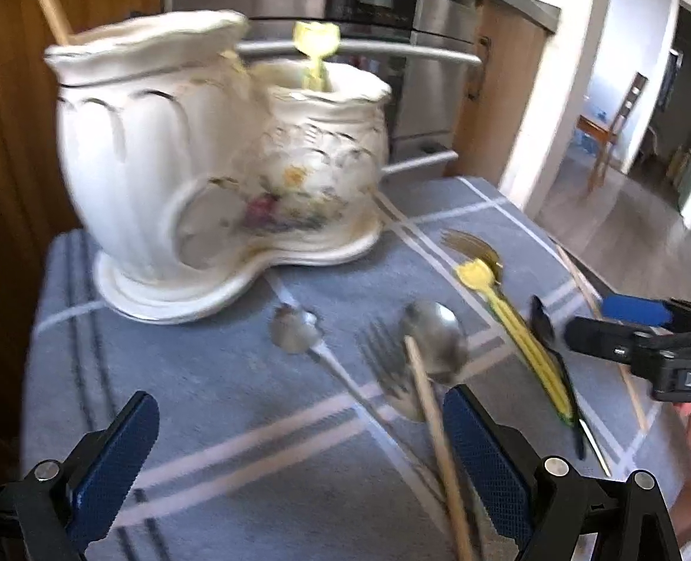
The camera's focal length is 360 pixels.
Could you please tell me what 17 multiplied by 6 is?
It is 102.
Tell me the distance from the camera to the steel spoon located at column 437, row 334. Tell me briefly.
I'd estimate 20.9 cm.
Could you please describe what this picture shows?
A robot gripper is positioned over a table where various utensils lie near a decorative ceramic holder, with a kitchen behind.
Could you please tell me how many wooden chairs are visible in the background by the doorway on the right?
There is one wooden chair visible there.
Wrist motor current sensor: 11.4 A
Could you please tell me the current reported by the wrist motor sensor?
11.4 A
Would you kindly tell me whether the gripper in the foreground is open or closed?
The gripper is open.
